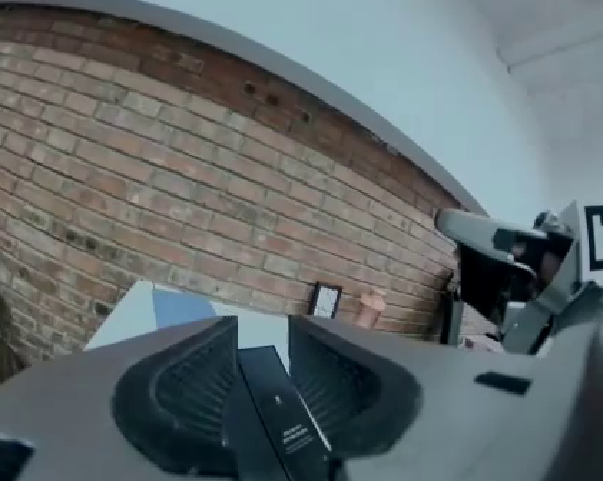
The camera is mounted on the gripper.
The 3D distance between the spot at pixel x=421, y=78 and the spot at pixel x=135, y=195 comes to 103 cm.
Looking through the camera, the spot at pixel x=72, y=211 is about 38 cm away.
In camera coordinates, the spot at pixel x=98, y=57 has a depth of 31 cm.
From the camera's viewpoint, the farther of the spot at pixel x=135, y=195 and the spot at pixel x=421, y=78 is the spot at pixel x=421, y=78.
The spot at pixel x=221, y=22 sits 34 cm from the camera.
The spot at pixel x=347, y=22 is at a depth of 47 cm.
